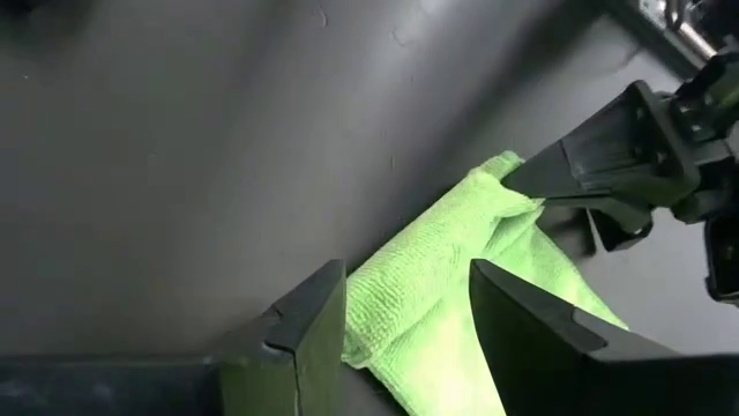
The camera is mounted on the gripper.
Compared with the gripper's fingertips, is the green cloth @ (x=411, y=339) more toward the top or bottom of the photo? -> The green cloth @ (x=411, y=339) is nearer the bottom of the photo than the gripper's fingertips.
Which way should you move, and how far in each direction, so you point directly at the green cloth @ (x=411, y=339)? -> Approximately 0.006 metres to the right and 0.053 metres down.
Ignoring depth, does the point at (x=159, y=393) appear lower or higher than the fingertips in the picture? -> In the picture, the point at (x=159, y=393) appears lower than the fingertips.
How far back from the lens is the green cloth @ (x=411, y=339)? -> Estimated at 0.161 metres.
